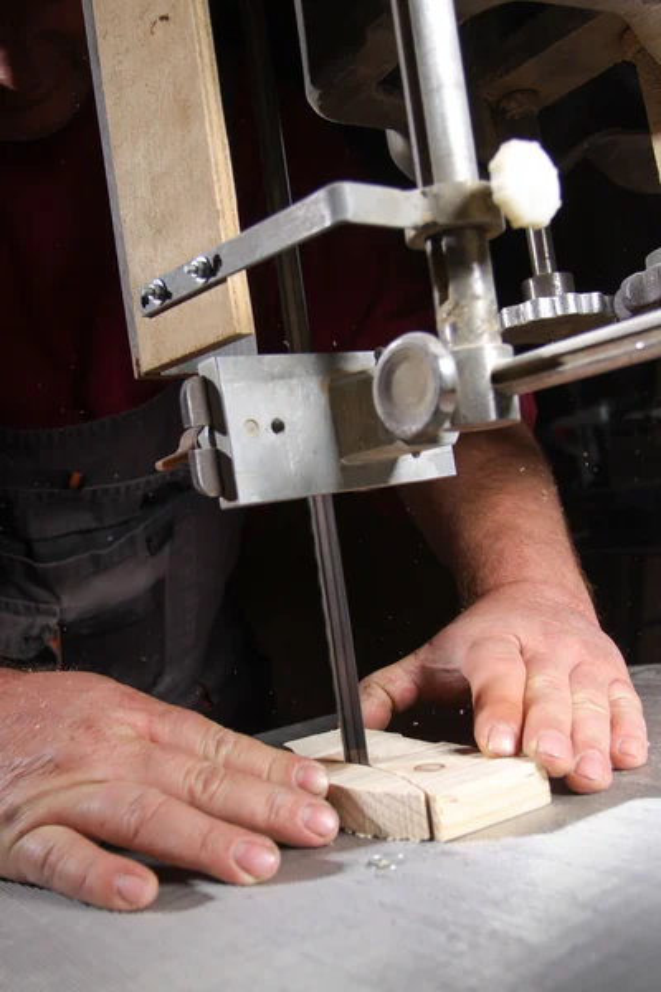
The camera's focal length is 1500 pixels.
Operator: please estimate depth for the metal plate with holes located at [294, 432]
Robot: around 57.4 cm
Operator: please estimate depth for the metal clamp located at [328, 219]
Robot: around 51.0 cm
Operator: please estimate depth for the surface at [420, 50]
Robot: around 52.1 cm
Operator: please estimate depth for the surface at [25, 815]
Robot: around 60.8 cm
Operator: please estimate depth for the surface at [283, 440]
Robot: around 57.2 cm
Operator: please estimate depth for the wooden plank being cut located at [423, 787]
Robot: around 59.3 cm
